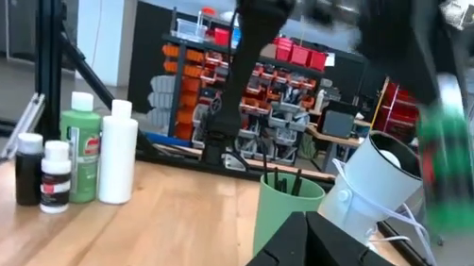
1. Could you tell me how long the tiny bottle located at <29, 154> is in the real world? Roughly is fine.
103 mm
